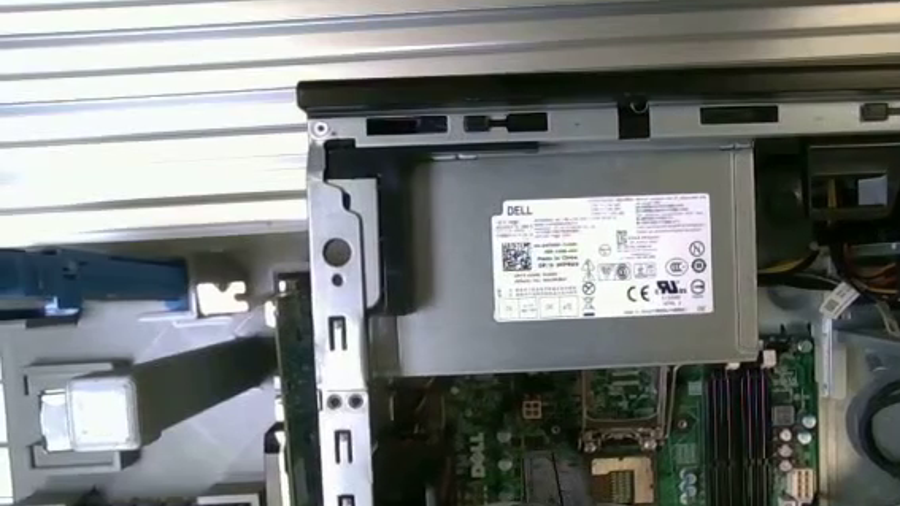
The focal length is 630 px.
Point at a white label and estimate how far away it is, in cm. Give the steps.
Position in the image: (615, 254)
Endpoints: (493, 261), (709, 253)
Size in pixels = √((709 - 493)² + (261 - 253)²) = 216 px
Real size ≈ 7.7 cm
Distance = focal length · real size / size in pixels = 630 · 7.7 / 216 = 22.5 cm
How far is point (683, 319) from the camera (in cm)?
22.4
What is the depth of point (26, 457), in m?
0.368
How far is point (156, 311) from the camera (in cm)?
36.8
